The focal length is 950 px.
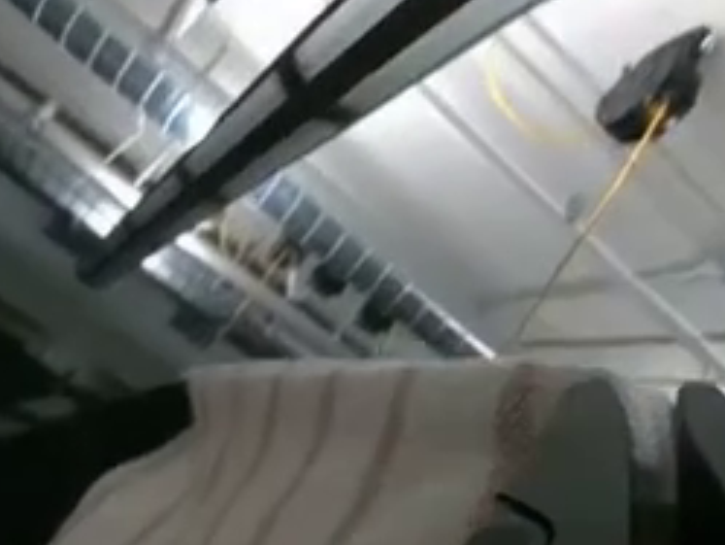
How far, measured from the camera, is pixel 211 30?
387.7 cm

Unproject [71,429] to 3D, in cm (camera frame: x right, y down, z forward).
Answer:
(-9.0, 5.0, 32.8)

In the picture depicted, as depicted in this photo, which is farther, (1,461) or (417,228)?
(417,228)

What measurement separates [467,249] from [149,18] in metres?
1.625

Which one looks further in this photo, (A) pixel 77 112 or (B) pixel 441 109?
(A) pixel 77 112

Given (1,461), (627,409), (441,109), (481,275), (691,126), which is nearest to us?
(627,409)

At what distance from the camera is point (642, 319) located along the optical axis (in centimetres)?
381.5

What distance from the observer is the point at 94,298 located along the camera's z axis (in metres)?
5.187

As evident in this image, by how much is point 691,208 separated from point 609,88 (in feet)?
1.751

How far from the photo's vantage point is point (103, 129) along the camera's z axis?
4.836 m

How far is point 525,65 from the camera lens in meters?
3.018

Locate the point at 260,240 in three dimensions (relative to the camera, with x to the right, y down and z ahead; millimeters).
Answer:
(-485, -163, 4984)

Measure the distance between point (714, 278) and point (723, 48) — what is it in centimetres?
112.4

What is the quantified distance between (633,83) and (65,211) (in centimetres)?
332.3

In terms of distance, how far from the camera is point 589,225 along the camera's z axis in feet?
11.514

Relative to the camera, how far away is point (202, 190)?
11.426 ft

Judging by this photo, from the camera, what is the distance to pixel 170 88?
4.393 meters

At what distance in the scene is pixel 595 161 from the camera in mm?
3174

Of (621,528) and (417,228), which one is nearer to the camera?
(621,528)

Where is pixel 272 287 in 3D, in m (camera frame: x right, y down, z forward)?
(-0.438, 0.075, 5.107)

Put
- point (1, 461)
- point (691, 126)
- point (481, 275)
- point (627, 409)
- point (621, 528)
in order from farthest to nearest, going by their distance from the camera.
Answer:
point (481, 275)
point (691, 126)
point (1, 461)
point (627, 409)
point (621, 528)

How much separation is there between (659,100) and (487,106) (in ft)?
2.677

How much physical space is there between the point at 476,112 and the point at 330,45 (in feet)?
4.723
